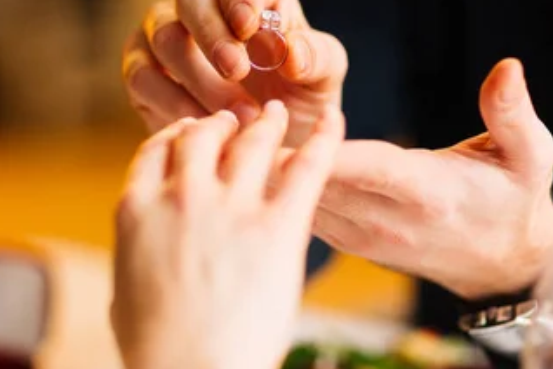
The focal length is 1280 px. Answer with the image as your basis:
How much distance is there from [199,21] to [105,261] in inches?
23.0

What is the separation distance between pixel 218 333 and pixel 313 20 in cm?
61

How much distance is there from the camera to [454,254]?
2.51 feet

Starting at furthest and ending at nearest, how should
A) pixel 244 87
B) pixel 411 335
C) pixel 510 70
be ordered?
pixel 411 335
pixel 244 87
pixel 510 70

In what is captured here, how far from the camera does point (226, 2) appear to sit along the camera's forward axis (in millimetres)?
759

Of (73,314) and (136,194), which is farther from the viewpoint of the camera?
(73,314)

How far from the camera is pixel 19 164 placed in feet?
10.8

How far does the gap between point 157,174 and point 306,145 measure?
2.6 inches

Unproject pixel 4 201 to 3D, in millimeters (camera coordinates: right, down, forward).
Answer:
(-656, 40, 3061)

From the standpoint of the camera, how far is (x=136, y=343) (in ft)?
1.55

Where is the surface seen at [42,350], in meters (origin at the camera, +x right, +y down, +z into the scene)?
(-0.20, 0.14, 1.09)

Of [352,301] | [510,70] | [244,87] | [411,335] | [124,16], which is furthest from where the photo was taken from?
[124,16]

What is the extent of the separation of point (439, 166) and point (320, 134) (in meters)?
0.20

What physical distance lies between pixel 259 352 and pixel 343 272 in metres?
2.04

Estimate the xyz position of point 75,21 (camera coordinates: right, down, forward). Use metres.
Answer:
(-0.54, -0.44, 3.44)

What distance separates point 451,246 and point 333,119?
0.78 ft

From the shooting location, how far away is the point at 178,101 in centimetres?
82

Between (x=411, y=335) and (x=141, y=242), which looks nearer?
(x=141, y=242)

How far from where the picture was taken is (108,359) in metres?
1.08

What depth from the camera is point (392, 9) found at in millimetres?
1260

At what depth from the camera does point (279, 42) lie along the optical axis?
30.4 inches

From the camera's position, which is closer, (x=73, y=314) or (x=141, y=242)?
(x=141, y=242)

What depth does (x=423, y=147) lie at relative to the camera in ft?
2.54
